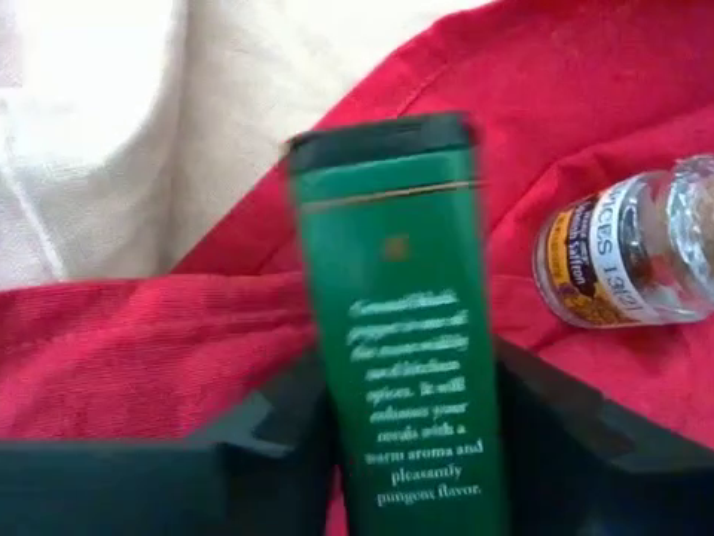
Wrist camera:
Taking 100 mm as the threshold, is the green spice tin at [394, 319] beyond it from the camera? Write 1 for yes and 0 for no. 0
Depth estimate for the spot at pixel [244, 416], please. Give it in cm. Around 6.7 cm
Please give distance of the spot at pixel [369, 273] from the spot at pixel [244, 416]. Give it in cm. Around 2.8 cm
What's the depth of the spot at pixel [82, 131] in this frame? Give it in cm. Around 9.2 cm
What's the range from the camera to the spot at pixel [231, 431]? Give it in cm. Around 6.2 cm
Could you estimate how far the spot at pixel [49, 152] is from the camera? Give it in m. Around 0.088 m
